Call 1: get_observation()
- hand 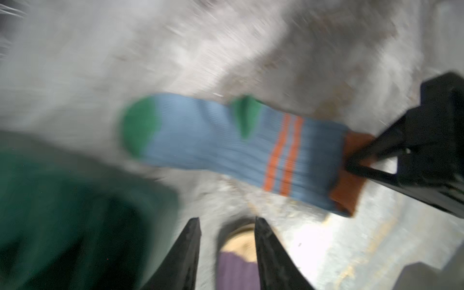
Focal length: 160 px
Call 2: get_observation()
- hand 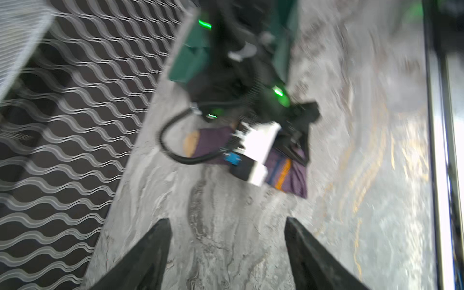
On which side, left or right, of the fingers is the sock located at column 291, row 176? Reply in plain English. I'd say right.
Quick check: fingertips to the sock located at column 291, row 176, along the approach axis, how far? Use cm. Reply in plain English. About 17.5cm along the axis.
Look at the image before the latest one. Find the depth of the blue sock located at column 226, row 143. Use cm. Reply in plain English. Maybe 21.9cm.
